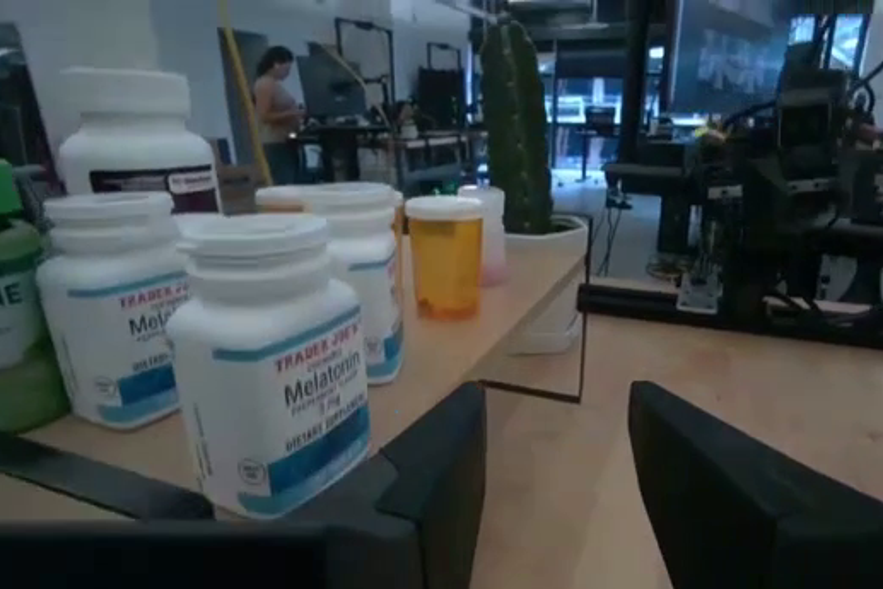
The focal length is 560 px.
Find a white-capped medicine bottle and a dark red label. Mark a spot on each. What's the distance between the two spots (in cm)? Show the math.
White-capped medicine bottle: at (267, 332), depth: about 13.4 cm
Dark red label: at (190, 185), depth: about 26.5 cm
Gap in the image plane: about 11.6 cm
Depth gap = 26.5 - 13.4 = 13.1 cm
Distance = sqrt(gap in the image plane^2 + depth gap^2) = sqrt(11.6^2 + 13.1^2) = 17.5 cm
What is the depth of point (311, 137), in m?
4.49
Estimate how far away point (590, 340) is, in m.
0.68
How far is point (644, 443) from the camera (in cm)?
9.5
